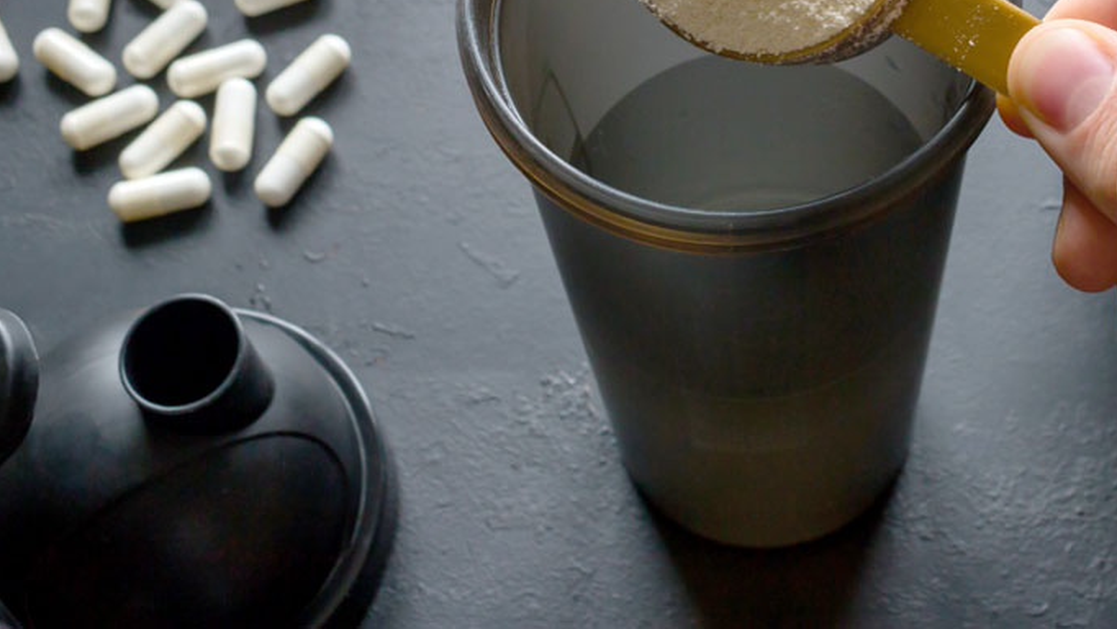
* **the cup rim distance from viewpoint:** 356 mm
